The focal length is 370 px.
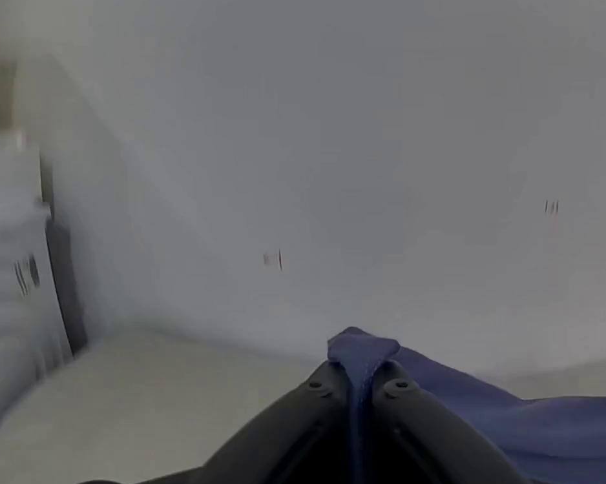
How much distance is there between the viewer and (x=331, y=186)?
2.578 feet

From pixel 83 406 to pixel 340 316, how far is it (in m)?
0.626

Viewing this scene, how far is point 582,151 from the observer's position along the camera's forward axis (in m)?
0.663

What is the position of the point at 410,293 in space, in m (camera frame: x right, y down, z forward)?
(0.250, 0.126, 0.836)

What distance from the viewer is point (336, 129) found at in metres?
0.745

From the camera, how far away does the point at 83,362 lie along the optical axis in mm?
776

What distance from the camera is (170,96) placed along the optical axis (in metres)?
0.783

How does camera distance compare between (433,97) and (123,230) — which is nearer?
(433,97)

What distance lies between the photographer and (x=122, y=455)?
1.827ft

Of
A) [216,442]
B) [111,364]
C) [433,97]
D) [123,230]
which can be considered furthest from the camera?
[123,230]

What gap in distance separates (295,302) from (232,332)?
0.654 feet

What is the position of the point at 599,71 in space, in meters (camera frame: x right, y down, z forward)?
(0.681, -0.391, 0.594)

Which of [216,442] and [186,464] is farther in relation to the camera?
[216,442]

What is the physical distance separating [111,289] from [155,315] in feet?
0.512

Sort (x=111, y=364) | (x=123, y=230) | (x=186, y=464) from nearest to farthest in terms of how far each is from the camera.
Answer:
(x=186, y=464), (x=111, y=364), (x=123, y=230)

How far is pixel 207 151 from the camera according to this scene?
2.654 feet

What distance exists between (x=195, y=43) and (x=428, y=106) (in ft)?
1.773

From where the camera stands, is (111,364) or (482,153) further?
(111,364)

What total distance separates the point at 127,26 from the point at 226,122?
0.379m

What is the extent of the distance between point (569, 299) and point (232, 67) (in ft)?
3.318

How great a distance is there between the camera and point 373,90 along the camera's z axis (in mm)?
705

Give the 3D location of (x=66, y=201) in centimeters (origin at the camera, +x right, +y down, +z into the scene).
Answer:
(-68.5, -9.8, 92.7)

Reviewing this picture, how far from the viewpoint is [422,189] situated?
755mm
